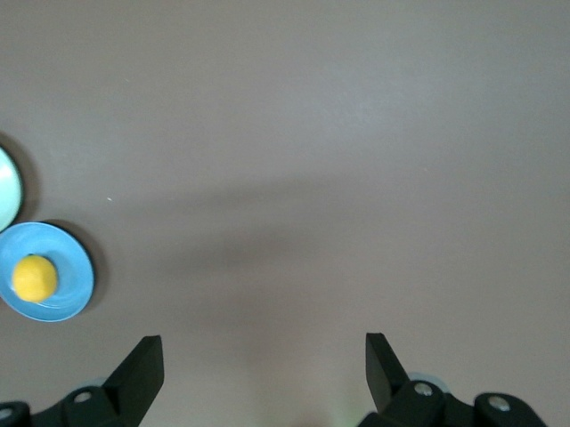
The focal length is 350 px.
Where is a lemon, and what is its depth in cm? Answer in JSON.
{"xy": [35, 278], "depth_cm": 60.9}
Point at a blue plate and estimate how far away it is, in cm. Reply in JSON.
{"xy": [76, 285], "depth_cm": 66.2}
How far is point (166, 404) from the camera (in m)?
0.728
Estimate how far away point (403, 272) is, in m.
0.626
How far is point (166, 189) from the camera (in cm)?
61.9
